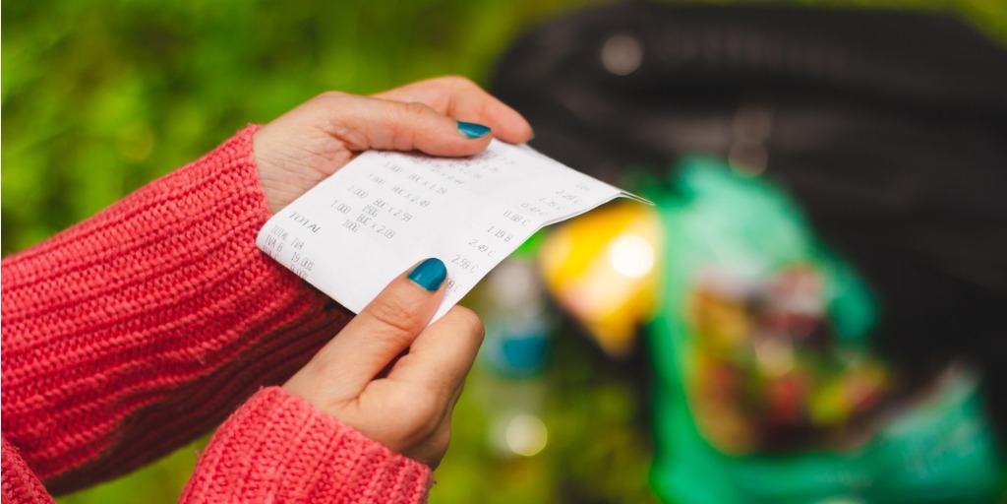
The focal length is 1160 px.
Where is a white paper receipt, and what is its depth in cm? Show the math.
Position in the image: (425, 219)
Edge pixels: (262, 249), (645, 201)
Span in the image = sqrt((645 - 262)**2 + (249 - 201)**2) = 386 px
Actual span ~ 13.0 cm
Depth = focal length * actual span / span in the image = 1160 * 13.0 / 386 = 39.1 cm
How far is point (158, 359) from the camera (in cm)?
43.4
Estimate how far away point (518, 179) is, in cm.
40.4
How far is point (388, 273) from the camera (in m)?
0.375
